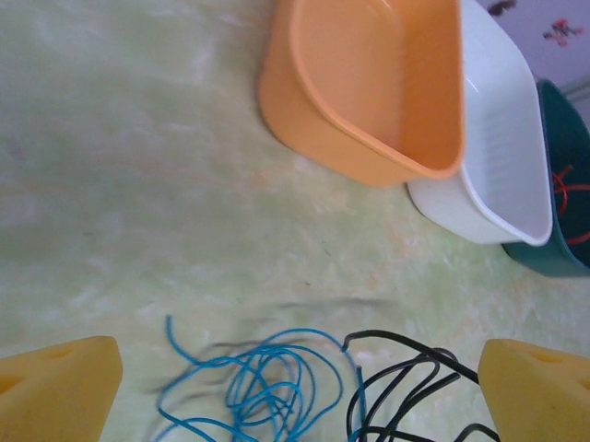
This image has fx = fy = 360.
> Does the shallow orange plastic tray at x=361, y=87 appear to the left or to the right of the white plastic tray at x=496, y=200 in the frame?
left
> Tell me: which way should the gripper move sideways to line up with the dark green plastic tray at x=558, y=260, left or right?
right
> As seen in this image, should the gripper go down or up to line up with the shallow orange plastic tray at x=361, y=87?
up
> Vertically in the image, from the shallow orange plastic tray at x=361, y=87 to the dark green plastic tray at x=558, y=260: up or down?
down
